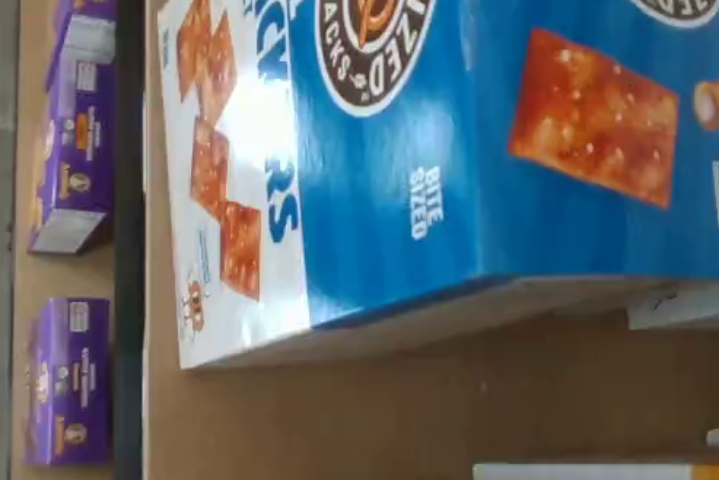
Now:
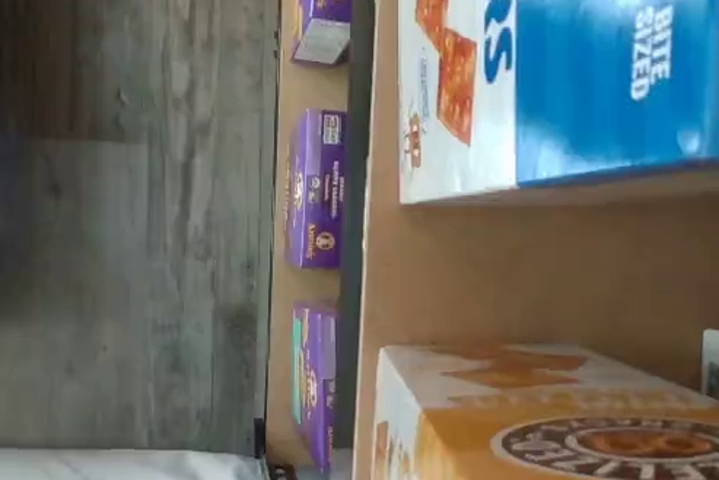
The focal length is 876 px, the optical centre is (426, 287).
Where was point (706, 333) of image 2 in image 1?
[476, 467]
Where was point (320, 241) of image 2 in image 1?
[69, 434]
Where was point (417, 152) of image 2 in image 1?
[199, 316]
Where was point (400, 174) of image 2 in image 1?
[179, 340]
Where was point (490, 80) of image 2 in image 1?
[277, 241]
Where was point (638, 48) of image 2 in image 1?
[414, 200]
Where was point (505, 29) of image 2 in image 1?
[288, 196]
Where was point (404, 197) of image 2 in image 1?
[185, 362]
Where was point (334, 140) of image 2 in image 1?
[83, 327]
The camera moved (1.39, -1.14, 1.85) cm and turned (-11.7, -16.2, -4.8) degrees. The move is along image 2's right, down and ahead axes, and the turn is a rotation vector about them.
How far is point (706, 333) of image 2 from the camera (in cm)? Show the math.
Same point in image 1: (476, 467)
Lens distortion: small
With the camera's turn undone = (476, 467) rotated by (11.7, 16.2, 4.8) degrees = (724, 304)
Disparity in y = 304 − 333 = -29 px
Pixels from centre = 304 − 287 = 17 px
Depth = (focal length × move down − pixels from centre × move ahead) / disparity = (876 × (-1.14) − 17 × 1.85) / (-29) = (-998.64 − 31.45) / (-29) = -1030.09 / (-29) = 35.5 cm
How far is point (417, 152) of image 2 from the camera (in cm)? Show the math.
Same point in image 1: (199, 316)
Lens distortion: small
With the camera's turn undone = (199, 316) rotated by (11.7, 16.2, 4.8) degrees = (457, 128)
Disparity in x = 457 − 417 = 40 px
Pixels from centre = 457 − 426 = 31 px
Depth = (focal length × move right − pixels from centre × move ahead) / disparity = (876 × 1.39 − 31 × 1.85) / 40 = (1217.64 − 57.35) / 40 = 1160.29 / 40 = 29.0 cm
